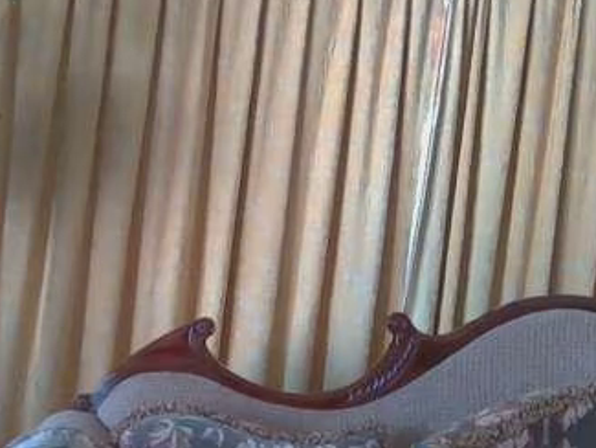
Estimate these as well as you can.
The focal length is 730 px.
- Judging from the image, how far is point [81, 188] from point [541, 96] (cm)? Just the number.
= 169.7
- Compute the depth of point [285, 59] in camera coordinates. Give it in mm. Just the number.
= 2653
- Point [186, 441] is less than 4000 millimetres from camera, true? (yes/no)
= yes
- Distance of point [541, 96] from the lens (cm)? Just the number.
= 278.8
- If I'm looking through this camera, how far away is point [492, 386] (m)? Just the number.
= 2.050
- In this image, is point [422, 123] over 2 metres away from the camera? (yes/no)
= yes
